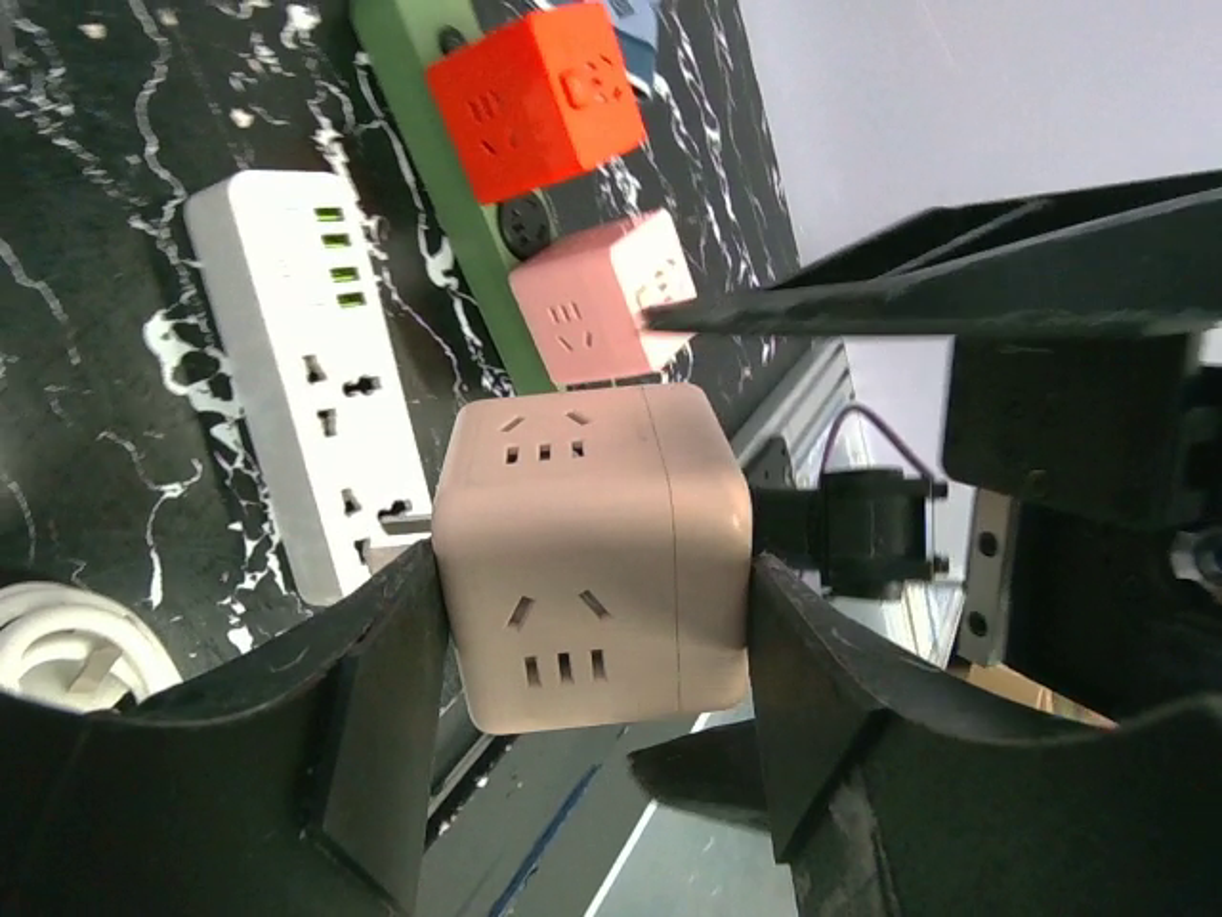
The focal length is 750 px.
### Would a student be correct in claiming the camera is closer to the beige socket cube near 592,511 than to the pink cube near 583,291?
Yes.

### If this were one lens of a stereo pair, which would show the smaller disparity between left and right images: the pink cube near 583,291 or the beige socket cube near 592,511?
The pink cube.

